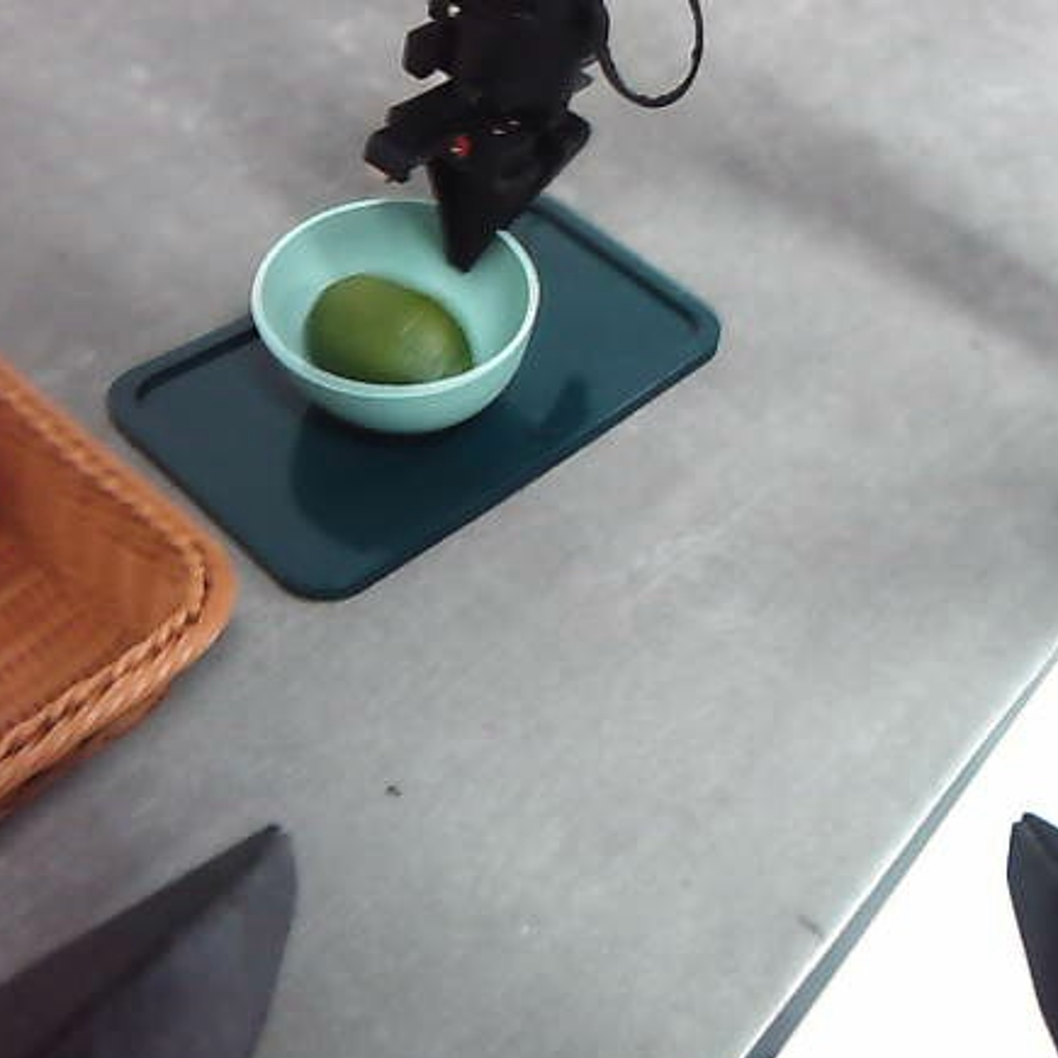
Would you say the bowl at (397, 319) is wider than 20 cm?
[A] No
[B] Yes
A
Which of the two, the tray at (567, 366) or the basket at (6, 611), is further from the camera?
[A] the tray
[B] the basket
A
